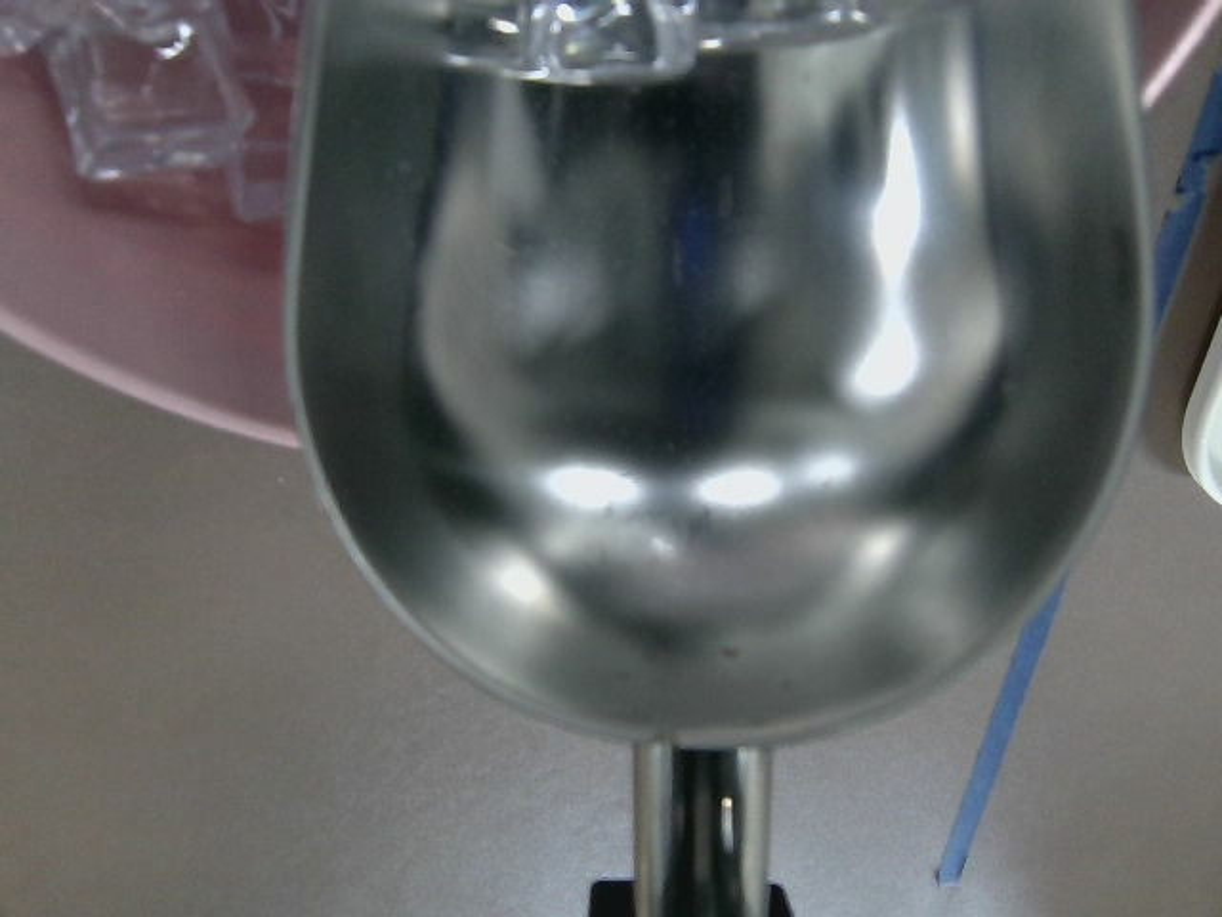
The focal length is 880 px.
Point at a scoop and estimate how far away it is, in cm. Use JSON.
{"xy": [718, 381], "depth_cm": 11.5}
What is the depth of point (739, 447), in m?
0.115
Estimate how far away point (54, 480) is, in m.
0.224
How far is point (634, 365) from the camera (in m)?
0.116
